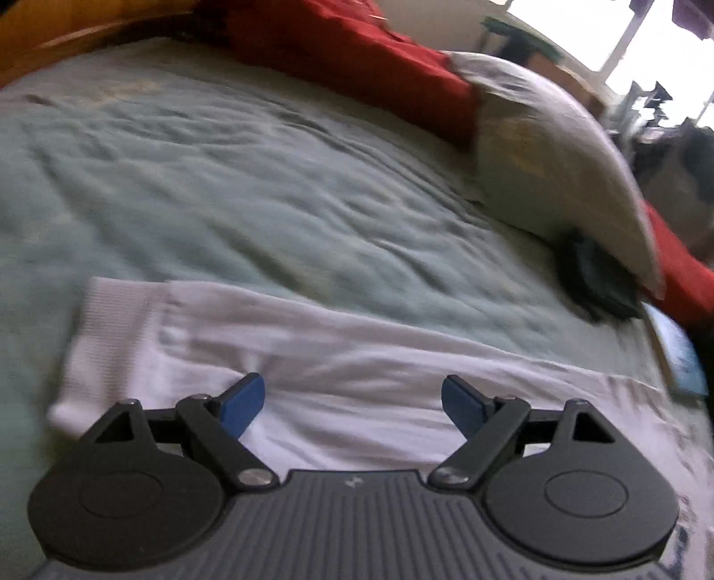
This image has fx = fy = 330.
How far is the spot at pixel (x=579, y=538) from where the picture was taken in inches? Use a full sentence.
The estimated depth of the spot at pixel (x=579, y=538) from the camera is 1.4 inches.
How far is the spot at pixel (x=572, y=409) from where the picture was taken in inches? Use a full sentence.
The estimated depth of the spot at pixel (x=572, y=409) from the camera is 3.1 inches.
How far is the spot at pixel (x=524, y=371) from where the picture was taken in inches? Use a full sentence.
The estimated depth of the spot at pixel (x=524, y=371) from the camera is 9.3 inches.
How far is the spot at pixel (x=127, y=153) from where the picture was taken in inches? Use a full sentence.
The estimated depth of the spot at pixel (x=127, y=153) from the camera is 8.6 inches.
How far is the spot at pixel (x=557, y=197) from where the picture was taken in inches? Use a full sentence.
The estimated depth of the spot at pixel (x=557, y=197) from the camera is 15.3 inches.
